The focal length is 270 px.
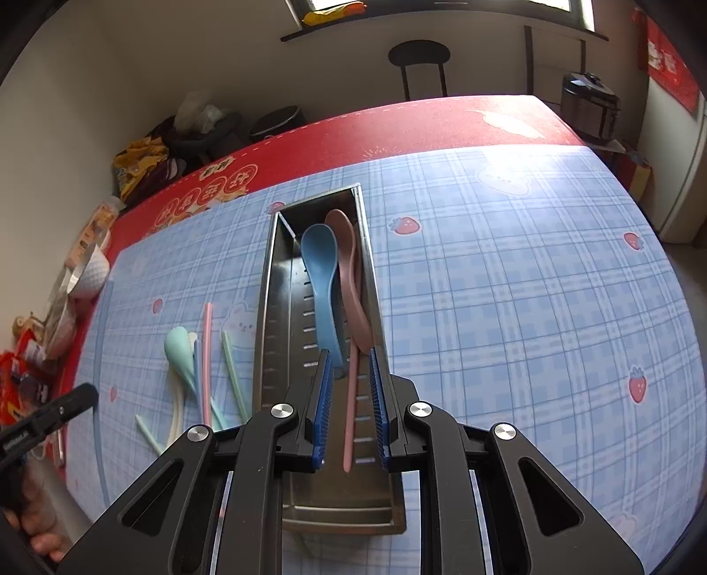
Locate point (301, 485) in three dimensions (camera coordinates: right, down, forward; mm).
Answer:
(-35, 143, 165)

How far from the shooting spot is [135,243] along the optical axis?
1.555 feet

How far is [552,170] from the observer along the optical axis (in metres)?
0.241

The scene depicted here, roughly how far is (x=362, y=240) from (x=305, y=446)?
169mm

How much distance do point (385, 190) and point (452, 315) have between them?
0.169 m

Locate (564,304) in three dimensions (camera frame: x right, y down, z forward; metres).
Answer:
(0.176, 0.009, 0.172)

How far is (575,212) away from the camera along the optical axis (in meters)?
0.206

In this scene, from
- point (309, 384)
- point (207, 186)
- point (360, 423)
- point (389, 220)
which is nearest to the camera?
point (309, 384)

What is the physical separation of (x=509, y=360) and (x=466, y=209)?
155mm

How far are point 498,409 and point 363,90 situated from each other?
1.223 metres

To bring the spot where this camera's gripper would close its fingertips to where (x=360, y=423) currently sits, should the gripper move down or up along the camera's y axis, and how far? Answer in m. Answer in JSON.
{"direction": "down", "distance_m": 0.056}

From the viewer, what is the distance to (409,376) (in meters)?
0.188

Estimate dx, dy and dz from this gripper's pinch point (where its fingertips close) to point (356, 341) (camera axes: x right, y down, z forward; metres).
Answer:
(0.005, -0.001, 0.072)

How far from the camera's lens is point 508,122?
312 mm

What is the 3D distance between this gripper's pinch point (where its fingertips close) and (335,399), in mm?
79

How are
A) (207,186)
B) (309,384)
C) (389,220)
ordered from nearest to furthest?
(309,384), (389,220), (207,186)

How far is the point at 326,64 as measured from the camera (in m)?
0.828

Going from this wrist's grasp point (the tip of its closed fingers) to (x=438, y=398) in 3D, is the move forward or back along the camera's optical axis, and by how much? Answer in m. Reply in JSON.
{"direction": "forward", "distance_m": 0.045}

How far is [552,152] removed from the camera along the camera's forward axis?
0.842 ft

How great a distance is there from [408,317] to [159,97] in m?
1.525

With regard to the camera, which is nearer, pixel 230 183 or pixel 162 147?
pixel 230 183

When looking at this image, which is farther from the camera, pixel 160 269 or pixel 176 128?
pixel 176 128

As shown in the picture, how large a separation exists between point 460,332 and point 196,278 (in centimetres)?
31.6

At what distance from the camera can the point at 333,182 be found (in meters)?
0.333

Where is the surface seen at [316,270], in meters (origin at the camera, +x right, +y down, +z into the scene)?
(-0.029, -0.022, 0.248)

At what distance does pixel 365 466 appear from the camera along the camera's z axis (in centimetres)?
16.3

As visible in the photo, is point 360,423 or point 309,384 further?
point 360,423
